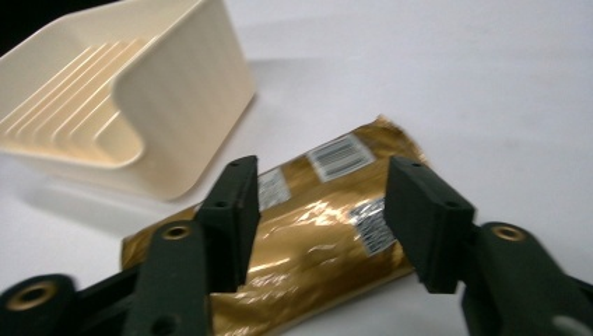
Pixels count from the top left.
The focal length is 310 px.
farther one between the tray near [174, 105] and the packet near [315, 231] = The tray.
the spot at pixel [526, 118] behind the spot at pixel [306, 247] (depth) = 3.3 centimeters.
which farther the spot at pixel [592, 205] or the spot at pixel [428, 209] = The spot at pixel [592, 205].
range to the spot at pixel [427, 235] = 7.4 centimeters.
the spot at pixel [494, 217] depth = 14.1 centimeters.
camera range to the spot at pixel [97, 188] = 26.0 centimeters.
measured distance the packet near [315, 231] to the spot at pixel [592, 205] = 12.1 centimeters.
